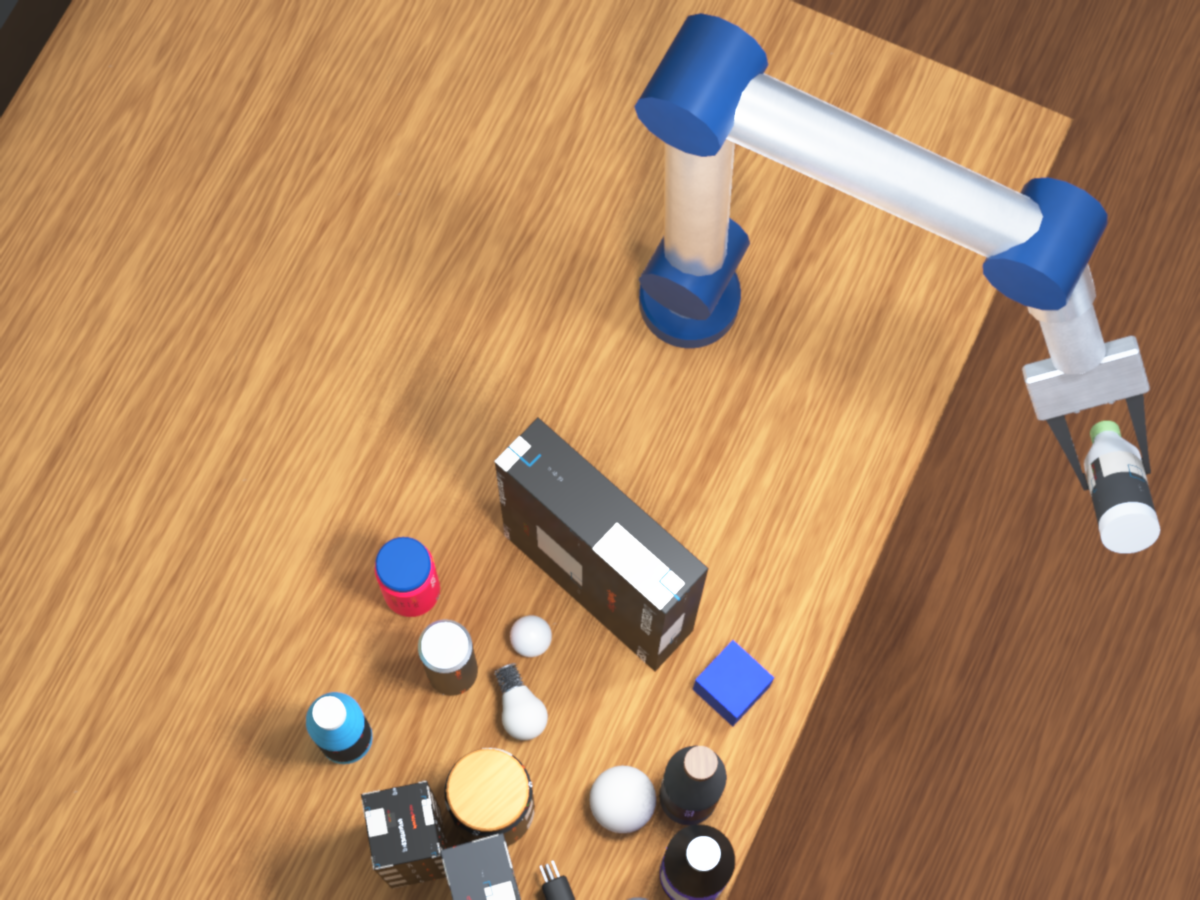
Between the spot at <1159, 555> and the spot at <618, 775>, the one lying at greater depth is the spot at <1159, 555>.
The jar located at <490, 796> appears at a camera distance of 201 cm.
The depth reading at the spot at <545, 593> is 221 cm.
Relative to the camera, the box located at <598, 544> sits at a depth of 194 cm.
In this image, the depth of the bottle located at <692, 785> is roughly 197 cm.
